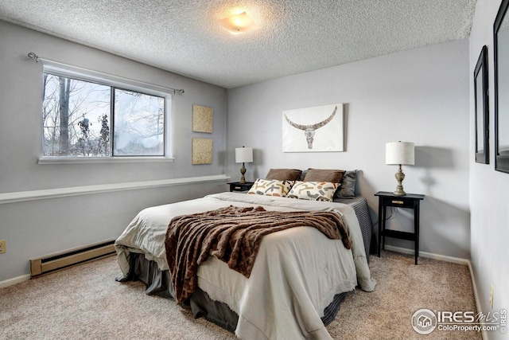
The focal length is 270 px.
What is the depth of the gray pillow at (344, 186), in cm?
341.0
